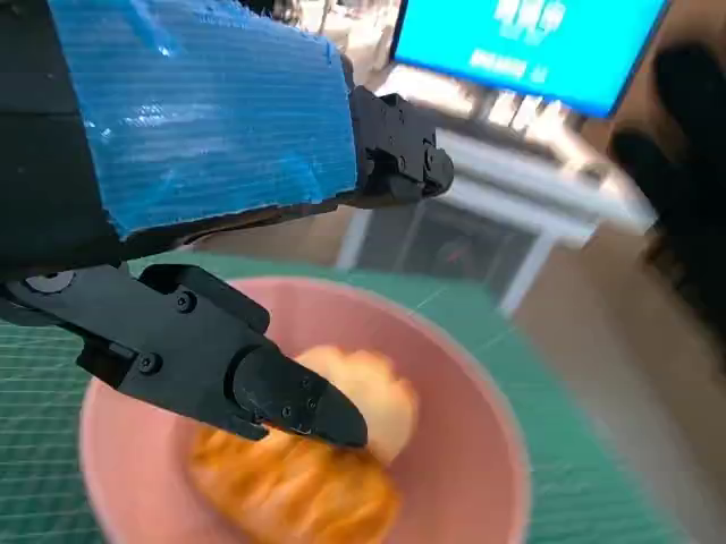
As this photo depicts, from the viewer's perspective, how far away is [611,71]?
3.436 feet

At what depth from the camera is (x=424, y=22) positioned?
106.0 centimetres

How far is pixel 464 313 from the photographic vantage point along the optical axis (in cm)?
50.5

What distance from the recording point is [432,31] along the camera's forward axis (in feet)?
3.501

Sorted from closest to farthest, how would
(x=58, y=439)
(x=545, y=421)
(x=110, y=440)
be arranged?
(x=110, y=440)
(x=58, y=439)
(x=545, y=421)

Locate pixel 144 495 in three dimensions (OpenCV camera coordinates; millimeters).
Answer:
(-88, 90, 180)

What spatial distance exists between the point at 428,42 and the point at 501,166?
35.5 centimetres

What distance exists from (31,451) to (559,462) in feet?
1.167

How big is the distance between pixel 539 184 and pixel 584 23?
385 mm

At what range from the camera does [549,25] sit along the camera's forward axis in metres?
1.026

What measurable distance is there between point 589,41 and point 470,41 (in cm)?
27.4

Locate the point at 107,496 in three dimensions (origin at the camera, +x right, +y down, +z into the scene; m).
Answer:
(-0.089, 0.078, 0.155)

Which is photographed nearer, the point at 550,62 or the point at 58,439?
the point at 58,439

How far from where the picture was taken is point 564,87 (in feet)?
3.536

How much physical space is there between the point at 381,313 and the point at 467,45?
999 mm

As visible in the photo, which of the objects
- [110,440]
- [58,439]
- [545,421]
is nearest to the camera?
[110,440]

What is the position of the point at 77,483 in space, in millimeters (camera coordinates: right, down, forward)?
(-148, 109, 230)

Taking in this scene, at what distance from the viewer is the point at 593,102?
107.9 centimetres

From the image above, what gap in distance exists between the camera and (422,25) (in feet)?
3.492

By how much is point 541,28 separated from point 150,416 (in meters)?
1.168

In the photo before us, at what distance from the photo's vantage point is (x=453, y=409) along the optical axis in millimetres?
264

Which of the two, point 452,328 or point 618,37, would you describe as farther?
point 618,37
